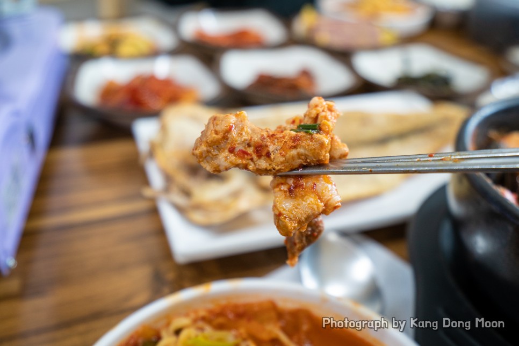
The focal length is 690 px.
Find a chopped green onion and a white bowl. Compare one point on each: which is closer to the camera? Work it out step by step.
Chopped green onion: pixel (307, 128), depth ~ 28.5 cm
White bowl: pixel (134, 68), depth ~ 63.8 cm
Depths: 28.5 < 63.8
Closer: chopped green onion
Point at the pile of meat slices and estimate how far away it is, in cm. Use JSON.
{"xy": [281, 158], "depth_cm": 28.1}
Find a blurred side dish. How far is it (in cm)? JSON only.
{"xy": [339, 31], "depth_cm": 76.3}
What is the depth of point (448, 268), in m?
0.348
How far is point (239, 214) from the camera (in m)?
0.413
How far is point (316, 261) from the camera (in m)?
0.389
